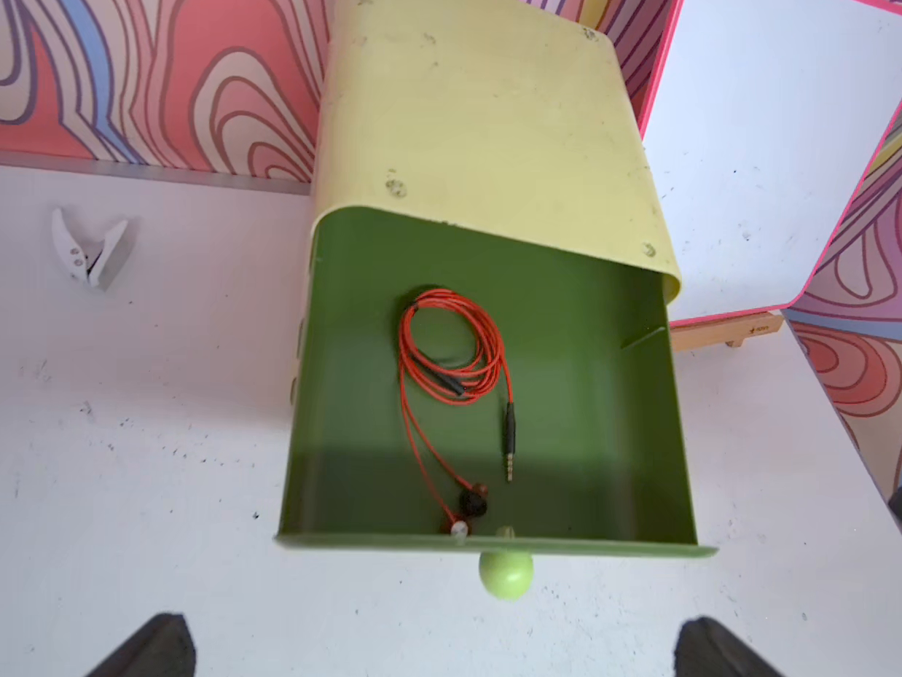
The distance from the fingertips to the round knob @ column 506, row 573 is 11.8 centimetres.
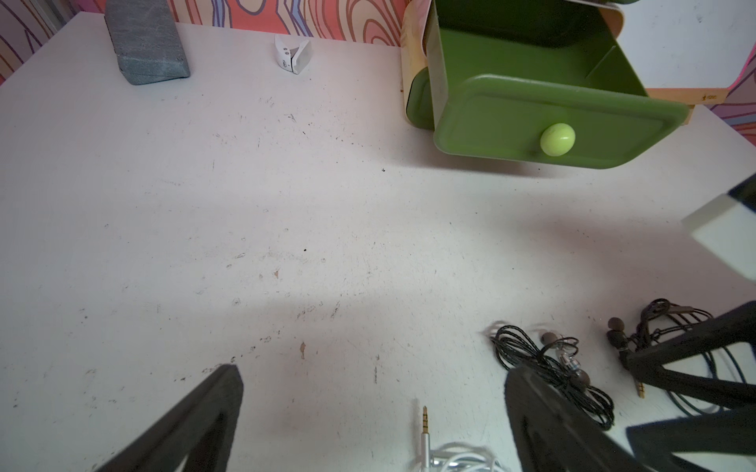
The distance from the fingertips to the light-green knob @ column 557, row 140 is 21.8 centimetres.
